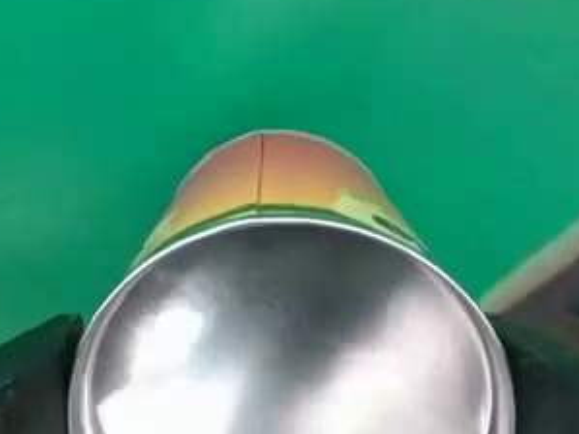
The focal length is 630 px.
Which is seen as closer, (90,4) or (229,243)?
(229,243)

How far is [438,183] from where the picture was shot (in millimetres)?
232

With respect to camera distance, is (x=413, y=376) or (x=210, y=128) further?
(x=210, y=128)

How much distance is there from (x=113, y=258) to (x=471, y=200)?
5.18 inches

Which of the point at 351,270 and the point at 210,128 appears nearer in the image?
the point at 351,270

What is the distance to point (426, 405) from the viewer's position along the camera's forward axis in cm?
9.9

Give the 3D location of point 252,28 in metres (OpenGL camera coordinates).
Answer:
(-0.012, 0.061, -0.204)

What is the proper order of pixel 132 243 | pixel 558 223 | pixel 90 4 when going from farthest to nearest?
pixel 558 223 → pixel 132 243 → pixel 90 4

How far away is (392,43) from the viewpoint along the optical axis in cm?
21.3

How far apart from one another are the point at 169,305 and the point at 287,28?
0.135 metres

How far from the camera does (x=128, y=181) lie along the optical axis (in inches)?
8.36

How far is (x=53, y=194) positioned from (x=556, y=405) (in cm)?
17.3

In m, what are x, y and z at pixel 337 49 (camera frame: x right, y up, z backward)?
(0.015, 0.055, -0.210)

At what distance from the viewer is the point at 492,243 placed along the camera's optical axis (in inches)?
9.60

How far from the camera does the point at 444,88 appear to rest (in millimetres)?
221

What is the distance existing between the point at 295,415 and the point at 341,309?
0.019 metres

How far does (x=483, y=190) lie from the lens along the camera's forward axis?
236mm

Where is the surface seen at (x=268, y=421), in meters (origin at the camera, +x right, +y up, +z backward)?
(-0.004, -0.033, -0.100)

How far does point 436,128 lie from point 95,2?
0.398ft

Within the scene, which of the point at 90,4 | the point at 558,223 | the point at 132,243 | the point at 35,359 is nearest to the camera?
the point at 35,359

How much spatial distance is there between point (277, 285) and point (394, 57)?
139 millimetres

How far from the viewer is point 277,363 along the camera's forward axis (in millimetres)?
99

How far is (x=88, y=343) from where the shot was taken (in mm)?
90
